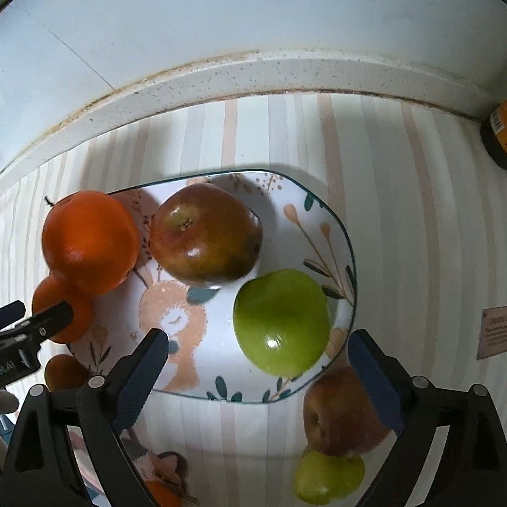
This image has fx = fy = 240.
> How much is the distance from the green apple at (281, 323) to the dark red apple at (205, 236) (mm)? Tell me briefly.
~56 millimeters
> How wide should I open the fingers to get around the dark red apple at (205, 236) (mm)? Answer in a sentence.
That'd be about 61 millimeters.
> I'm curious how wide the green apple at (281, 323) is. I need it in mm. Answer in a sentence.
It measures about 49 millimeters.
